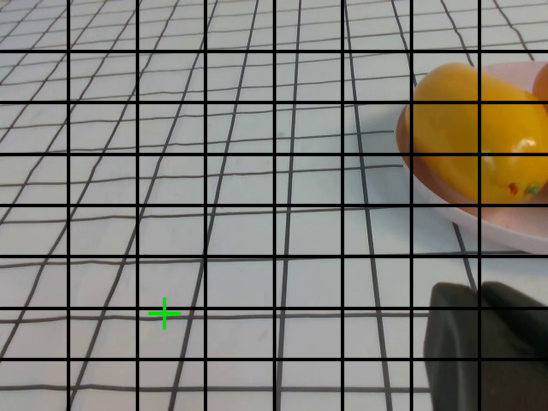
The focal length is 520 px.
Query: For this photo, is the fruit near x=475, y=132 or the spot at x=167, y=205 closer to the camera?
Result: the fruit near x=475, y=132
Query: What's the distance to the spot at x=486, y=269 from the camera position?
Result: approximately 27.0 centimetres
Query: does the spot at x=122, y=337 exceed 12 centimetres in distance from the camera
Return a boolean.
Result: true
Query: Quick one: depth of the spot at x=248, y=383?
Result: approximately 24.1 centimetres
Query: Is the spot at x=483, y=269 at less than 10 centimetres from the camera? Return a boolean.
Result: false
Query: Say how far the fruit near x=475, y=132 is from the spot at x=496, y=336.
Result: approximately 21.0 centimetres
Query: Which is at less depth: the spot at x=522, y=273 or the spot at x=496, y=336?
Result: the spot at x=496, y=336
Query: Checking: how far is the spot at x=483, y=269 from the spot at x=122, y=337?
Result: approximately 19.1 centimetres
